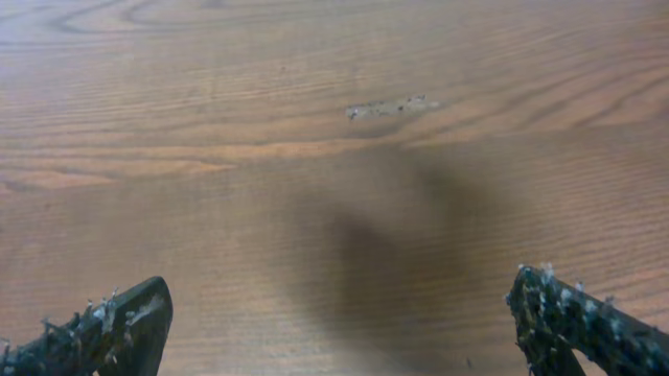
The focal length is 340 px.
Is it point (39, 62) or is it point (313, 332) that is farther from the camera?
point (39, 62)

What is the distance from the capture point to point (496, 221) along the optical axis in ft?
0.794

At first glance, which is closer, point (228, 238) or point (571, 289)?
point (571, 289)

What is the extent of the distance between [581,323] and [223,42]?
390mm

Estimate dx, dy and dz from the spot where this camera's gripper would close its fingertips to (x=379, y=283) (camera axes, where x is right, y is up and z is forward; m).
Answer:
(0.033, -0.031, 0.134)

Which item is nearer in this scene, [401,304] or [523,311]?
[523,311]

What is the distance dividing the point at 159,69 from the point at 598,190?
41.3cm

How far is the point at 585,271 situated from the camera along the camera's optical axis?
0.220 m

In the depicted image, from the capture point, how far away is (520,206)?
0.807 ft

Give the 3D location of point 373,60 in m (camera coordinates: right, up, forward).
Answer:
(0.042, 0.125, 0.333)

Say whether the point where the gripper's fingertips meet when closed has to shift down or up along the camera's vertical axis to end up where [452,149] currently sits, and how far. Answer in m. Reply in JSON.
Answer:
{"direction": "up", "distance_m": 0.065}

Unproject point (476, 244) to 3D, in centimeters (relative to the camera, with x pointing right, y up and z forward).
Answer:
(10.1, -4.1, 23.5)

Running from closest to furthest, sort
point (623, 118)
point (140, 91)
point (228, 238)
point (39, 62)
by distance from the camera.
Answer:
1. point (228, 238)
2. point (623, 118)
3. point (140, 91)
4. point (39, 62)

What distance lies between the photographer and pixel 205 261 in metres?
0.246

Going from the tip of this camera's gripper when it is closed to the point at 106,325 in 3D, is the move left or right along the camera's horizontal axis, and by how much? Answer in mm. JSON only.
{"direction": "left", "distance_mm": 47}

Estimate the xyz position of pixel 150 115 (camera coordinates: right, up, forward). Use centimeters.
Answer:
(-17.4, 6.9, 32.4)

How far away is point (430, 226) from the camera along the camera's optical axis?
24.5 cm

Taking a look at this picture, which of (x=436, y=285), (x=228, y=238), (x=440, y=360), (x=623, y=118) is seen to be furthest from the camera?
(x=623, y=118)

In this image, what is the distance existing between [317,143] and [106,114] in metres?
0.216

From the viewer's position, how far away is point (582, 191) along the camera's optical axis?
247 mm

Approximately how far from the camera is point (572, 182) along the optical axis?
0.251 meters

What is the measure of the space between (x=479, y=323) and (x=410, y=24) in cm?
29.4

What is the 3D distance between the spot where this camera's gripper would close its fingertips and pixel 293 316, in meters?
0.140

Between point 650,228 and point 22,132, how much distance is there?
0.535m

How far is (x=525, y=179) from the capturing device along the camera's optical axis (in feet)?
0.841

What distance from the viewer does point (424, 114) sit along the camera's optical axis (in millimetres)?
295
